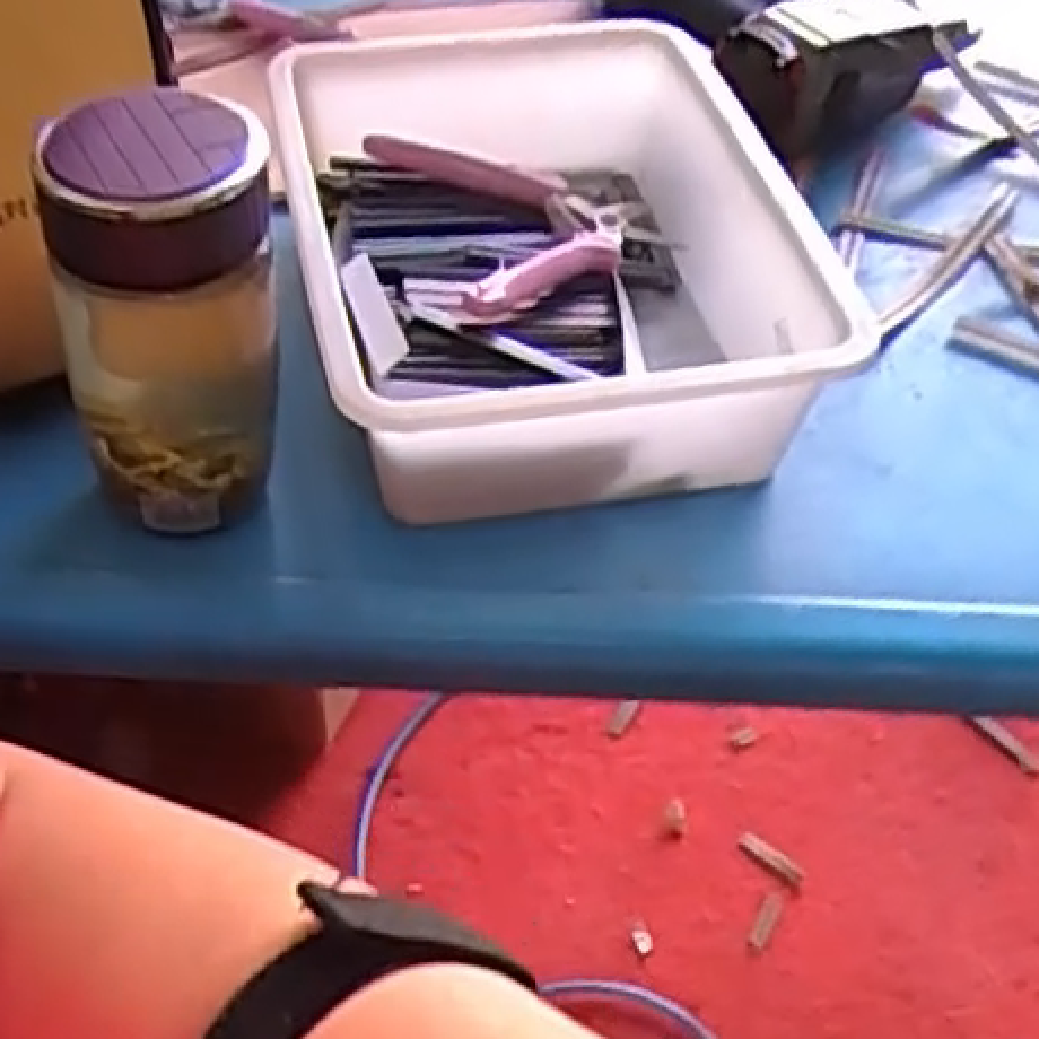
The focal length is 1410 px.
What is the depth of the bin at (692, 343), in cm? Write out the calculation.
Endpoints: (307, 302), (869, 302)
Physical size ≈ 23.8 cm
Size in pixels = 869 − 307 = 562 px
Depth = focal length × physical size ÷ size in pixels = 1410 × 23.8 ÷ 562 = 59.7 cm
